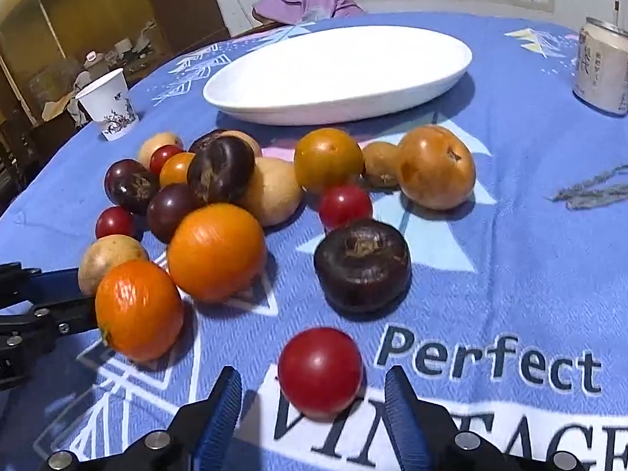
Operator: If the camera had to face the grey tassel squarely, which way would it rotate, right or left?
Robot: Right
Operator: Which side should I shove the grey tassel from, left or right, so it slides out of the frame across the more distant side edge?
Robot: Right
